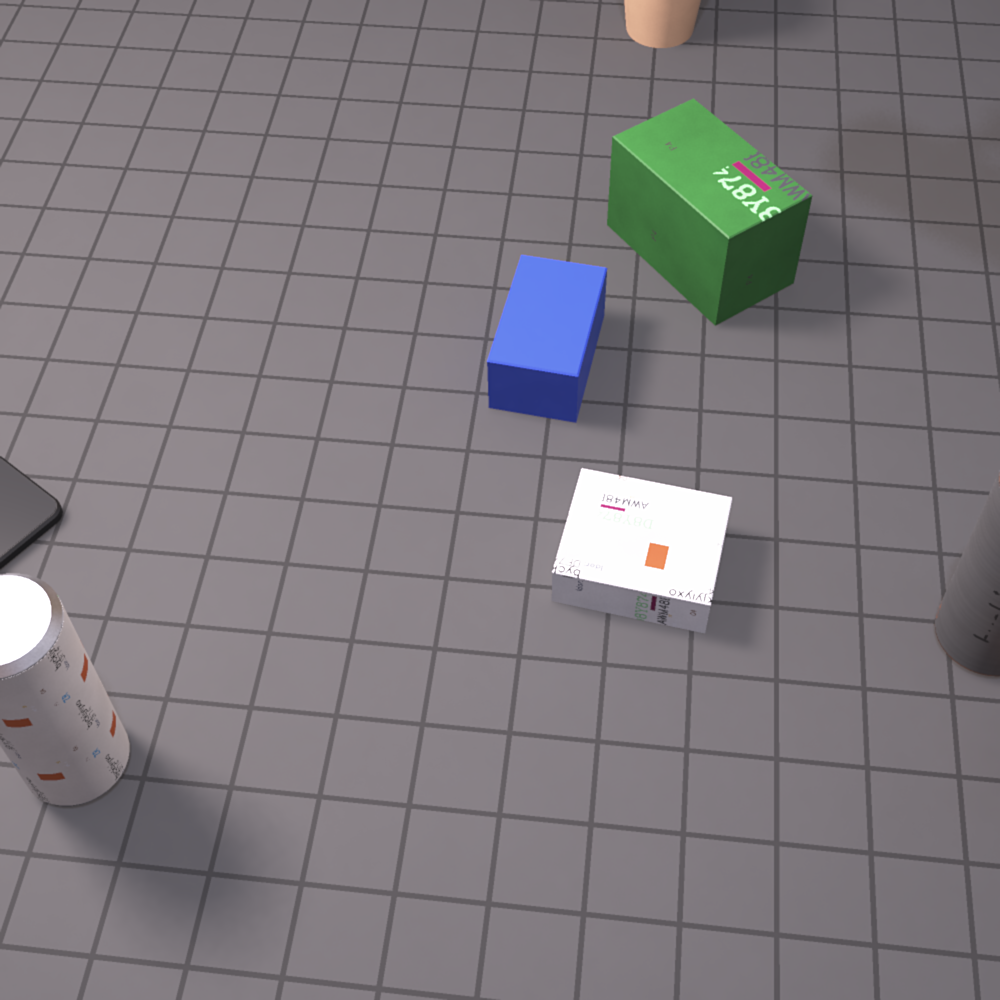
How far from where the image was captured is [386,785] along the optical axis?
693 millimetres

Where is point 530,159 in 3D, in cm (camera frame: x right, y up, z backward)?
(2.1, 23.5, -96.9)

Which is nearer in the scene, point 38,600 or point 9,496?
point 38,600

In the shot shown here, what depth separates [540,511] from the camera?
2.594ft

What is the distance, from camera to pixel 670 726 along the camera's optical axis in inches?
27.94

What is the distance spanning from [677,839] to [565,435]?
10.03 inches

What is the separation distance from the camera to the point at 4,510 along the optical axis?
0.787 m

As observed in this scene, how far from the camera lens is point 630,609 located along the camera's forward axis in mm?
741

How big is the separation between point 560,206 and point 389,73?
0.622 ft

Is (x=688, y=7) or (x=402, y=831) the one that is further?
(x=688, y=7)

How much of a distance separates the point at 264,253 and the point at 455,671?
34.0 cm

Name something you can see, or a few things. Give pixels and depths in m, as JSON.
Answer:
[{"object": "can", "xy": [53, 700], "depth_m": 0.612}, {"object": "block", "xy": [547, 338], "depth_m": 0.811}]

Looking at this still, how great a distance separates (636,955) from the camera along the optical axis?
0.641 metres

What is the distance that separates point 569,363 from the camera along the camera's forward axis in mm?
799

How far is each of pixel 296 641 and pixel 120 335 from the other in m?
0.257

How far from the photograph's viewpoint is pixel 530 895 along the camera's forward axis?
659mm

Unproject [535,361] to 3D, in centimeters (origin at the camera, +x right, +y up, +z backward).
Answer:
(2.0, 7.9, -80.1)

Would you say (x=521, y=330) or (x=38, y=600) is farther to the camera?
(x=521, y=330)
